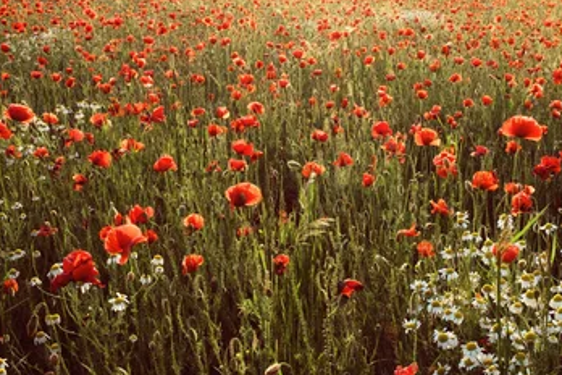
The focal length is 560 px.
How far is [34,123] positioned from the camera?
15.8 ft

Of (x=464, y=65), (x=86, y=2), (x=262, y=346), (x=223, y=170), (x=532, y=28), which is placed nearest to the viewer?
(x=262, y=346)

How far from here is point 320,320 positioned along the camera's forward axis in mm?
2742

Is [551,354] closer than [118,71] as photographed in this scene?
Yes

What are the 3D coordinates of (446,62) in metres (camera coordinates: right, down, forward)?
(2.07, -1.57, 6.81)

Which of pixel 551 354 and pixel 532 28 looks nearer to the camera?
pixel 551 354

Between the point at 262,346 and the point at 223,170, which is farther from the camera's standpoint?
the point at 223,170

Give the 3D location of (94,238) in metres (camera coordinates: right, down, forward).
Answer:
(-1.05, 0.29, 3.35)

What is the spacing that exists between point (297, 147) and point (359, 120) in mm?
742

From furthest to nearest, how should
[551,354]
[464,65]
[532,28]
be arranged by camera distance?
[532,28] → [464,65] → [551,354]

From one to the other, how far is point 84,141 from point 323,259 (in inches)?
88.6

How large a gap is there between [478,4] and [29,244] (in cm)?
1013

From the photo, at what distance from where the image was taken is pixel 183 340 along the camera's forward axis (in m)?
2.66

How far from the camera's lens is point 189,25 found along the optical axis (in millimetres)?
9427

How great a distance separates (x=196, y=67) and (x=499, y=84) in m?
3.54

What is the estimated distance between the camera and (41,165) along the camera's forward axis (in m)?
4.06

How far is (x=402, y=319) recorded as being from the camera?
99.5 inches

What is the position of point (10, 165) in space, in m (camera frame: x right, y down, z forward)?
(-1.82, -0.15, 4.01)

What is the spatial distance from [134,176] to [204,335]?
1.67m

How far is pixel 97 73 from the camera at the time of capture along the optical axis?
6813 mm

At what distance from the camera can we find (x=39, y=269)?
3.25 m

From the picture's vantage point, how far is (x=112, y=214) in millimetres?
3245

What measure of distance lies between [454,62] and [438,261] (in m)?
4.42
